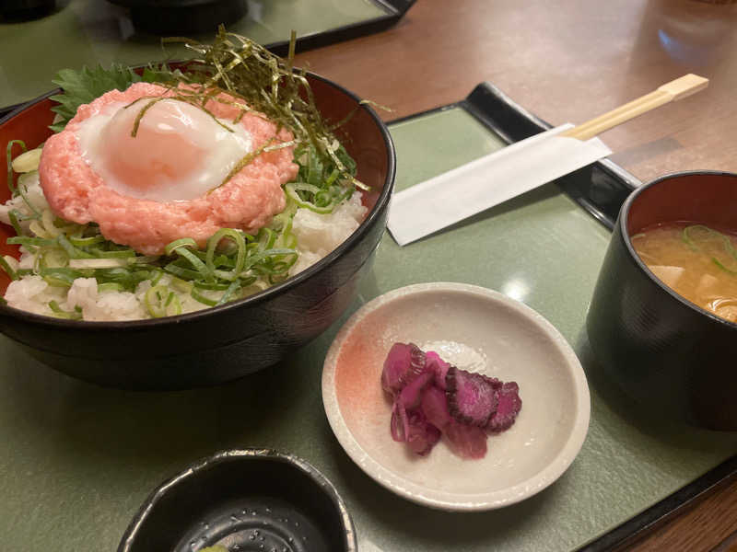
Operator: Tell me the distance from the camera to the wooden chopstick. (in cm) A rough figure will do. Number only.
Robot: 39
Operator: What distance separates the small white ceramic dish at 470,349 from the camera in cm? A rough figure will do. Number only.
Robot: 30
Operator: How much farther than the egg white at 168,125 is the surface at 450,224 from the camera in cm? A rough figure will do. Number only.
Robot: 8
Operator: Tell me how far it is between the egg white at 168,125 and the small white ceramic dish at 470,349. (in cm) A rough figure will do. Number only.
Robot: 14
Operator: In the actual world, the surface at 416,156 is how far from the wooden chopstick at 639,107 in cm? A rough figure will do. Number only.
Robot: 11
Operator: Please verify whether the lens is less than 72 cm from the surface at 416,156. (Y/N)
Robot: Y
